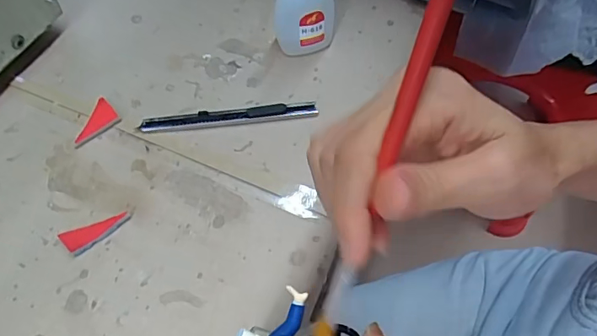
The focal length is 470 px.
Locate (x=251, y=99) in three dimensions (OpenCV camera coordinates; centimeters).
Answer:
(-3.5, -5.1, 35.1)

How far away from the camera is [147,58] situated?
14.45 inches

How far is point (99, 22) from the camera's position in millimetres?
386

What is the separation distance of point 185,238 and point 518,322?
0.277 m

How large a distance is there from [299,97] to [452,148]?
18.0 cm

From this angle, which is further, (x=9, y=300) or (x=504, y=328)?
(x=504, y=328)

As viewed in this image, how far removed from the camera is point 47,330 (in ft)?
0.878

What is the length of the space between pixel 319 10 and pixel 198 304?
217mm

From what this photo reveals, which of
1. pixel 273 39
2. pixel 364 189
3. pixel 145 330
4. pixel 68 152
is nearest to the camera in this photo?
pixel 364 189

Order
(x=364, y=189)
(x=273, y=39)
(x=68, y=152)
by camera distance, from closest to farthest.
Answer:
1. (x=364, y=189)
2. (x=68, y=152)
3. (x=273, y=39)

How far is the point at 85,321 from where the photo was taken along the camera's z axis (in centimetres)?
27.1

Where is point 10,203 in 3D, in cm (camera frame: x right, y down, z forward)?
(-18.5, 2.2, 30.4)

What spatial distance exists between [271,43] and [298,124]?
0.081m

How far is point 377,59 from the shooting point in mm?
372

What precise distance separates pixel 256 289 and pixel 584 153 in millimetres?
187

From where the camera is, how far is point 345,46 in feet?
1.233

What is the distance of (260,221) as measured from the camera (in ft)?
0.987

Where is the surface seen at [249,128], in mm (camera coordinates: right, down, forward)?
(-35, -28, 335)

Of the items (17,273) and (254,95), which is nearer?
(17,273)

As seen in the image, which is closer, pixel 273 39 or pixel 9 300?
pixel 9 300

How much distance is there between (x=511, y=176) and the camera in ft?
0.574

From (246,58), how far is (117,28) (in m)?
0.110

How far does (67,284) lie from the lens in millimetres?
280
